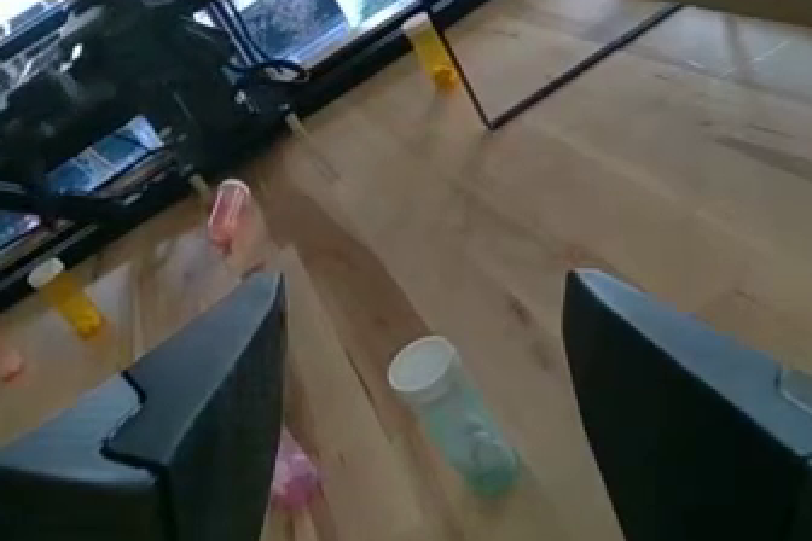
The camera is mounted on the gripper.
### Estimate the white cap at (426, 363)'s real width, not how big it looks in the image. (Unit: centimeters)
2.6

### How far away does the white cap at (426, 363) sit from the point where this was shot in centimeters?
28.5

